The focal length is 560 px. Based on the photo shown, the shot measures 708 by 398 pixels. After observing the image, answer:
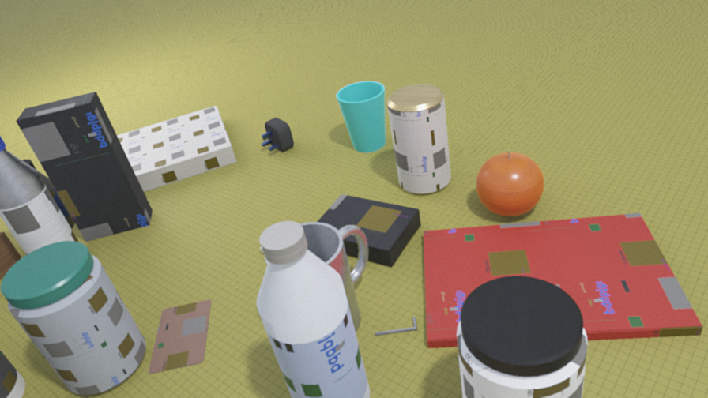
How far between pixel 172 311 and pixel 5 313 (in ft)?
0.705

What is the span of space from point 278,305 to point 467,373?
0.439 ft

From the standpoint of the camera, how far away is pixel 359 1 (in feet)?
4.678

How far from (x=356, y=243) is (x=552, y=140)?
322 millimetres

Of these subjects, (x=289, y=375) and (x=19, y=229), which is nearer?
(x=289, y=375)

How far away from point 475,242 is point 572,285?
10.8 cm

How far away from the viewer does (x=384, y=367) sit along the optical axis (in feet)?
1.604

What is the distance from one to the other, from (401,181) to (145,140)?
0.446m

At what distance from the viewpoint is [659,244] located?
0.553m

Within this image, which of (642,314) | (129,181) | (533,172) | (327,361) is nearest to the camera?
(327,361)

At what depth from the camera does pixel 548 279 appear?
526 mm

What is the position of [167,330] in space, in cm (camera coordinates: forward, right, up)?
(57.2, -19.1, -13.5)

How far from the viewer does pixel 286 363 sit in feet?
1.338

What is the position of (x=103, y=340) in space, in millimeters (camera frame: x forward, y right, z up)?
(493, -223, -126)

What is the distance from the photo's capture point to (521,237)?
58.0 cm

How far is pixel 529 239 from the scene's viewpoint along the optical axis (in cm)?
57.5

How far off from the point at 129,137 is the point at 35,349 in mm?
419

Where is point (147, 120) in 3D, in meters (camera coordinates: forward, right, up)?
(1.031, -0.383, 0.146)

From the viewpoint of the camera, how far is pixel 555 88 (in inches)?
33.72

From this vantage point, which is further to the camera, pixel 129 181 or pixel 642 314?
pixel 129 181

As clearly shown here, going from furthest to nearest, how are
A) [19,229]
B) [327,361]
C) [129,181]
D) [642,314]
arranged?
[129,181] > [19,229] > [642,314] > [327,361]

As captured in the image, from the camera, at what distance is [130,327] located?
52.6 cm
